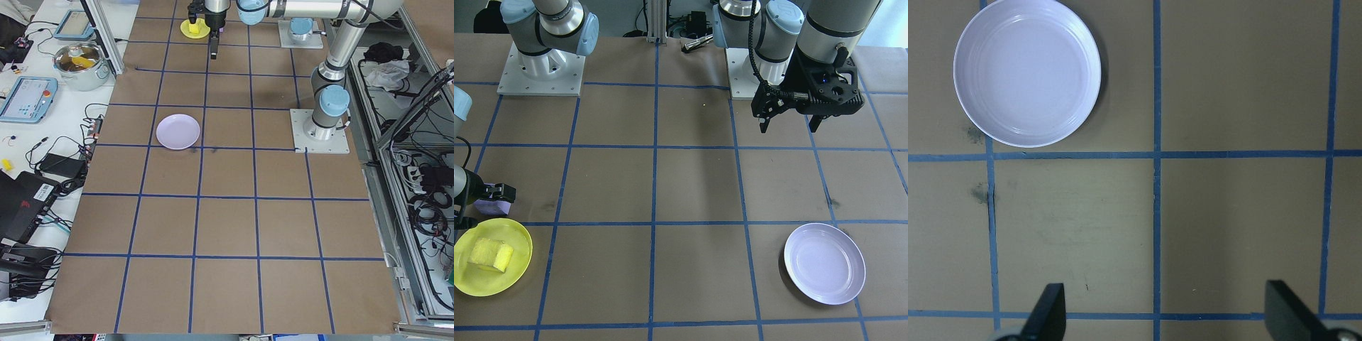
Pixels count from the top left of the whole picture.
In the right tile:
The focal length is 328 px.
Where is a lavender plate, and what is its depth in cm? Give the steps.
Position in the image: (1027, 70)
Edge pixels: (953, 73), (1101, 73)
Span in pixels = 1101 − 953 = 148 px
Real span ≈ 19.8 cm
Depth = focal length × real span ÷ span in pixels = 328 × 19.8 ÷ 148 = 43.9 cm
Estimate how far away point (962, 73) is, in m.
0.441
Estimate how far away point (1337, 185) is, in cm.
45.9
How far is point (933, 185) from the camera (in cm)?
47.6
